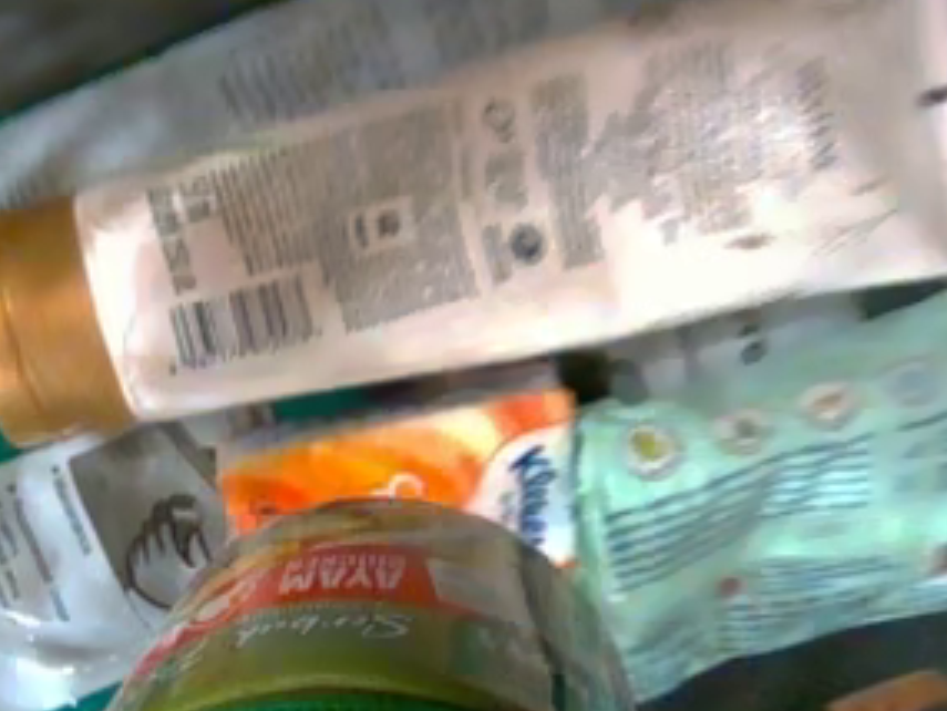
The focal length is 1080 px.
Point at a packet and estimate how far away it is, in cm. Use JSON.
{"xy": [805, 503], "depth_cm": 22.7}
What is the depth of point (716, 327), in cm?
24.6
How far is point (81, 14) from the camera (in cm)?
24.0
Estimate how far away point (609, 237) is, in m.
0.218
